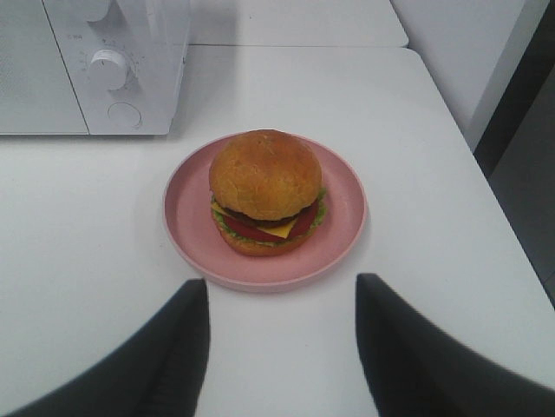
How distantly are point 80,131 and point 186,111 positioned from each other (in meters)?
0.13

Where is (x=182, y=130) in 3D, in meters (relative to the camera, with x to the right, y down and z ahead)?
(-0.121, -0.077, 0.549)

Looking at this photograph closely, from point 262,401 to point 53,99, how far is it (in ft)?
1.23

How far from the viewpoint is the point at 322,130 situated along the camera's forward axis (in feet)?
1.84

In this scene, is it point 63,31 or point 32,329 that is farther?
point 63,31

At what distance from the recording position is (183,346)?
0.289 feet

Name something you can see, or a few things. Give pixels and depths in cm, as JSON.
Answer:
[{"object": "pink plate", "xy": [186, 216], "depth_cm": 44.0}, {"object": "burger", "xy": [265, 192], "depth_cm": 36.4}]

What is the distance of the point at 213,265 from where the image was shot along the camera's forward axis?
1.321ft

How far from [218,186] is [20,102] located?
265mm

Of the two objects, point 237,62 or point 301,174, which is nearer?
point 301,174

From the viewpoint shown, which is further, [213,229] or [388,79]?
[388,79]

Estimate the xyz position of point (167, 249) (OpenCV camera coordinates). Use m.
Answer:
(-0.108, 0.057, 0.425)

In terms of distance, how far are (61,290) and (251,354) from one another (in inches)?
7.11

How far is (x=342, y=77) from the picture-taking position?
64.7cm

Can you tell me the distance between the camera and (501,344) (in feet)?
1.22

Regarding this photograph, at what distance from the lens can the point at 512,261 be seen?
1.419 ft

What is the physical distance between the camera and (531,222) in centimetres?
119.2

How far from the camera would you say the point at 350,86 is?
0.63 m
